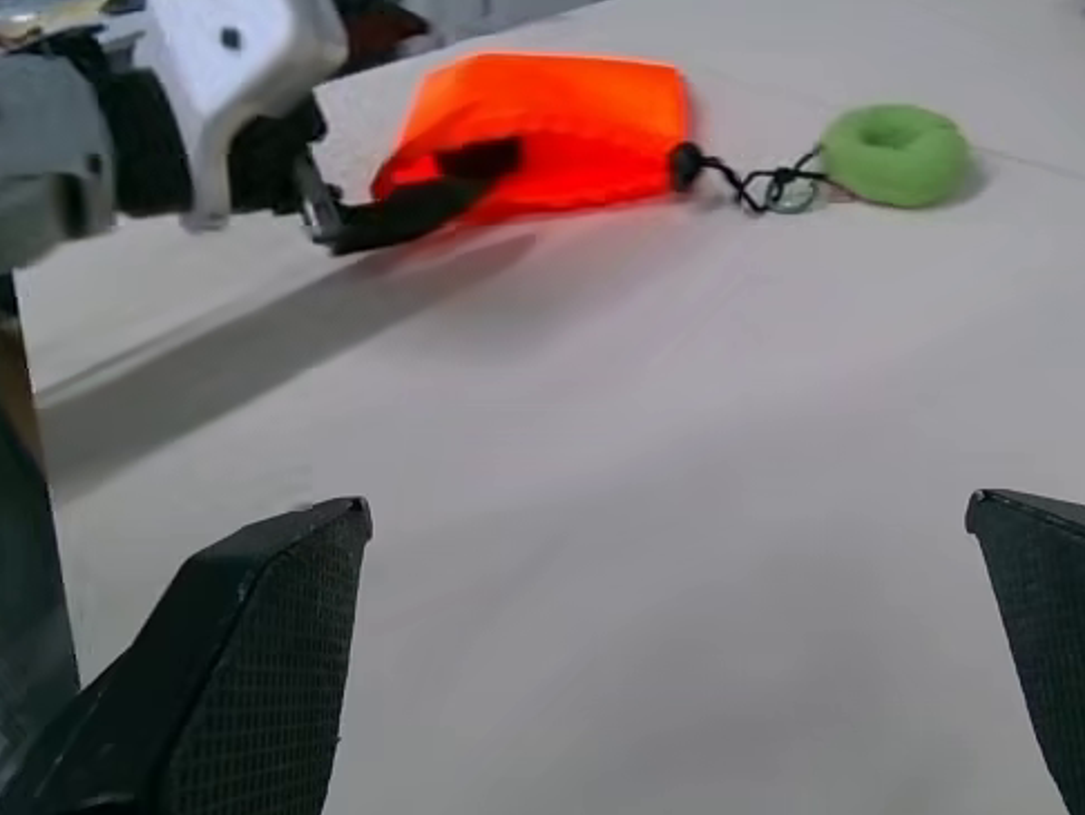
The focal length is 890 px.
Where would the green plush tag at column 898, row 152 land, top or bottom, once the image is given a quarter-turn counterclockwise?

top

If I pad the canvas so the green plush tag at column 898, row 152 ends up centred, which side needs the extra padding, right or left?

right

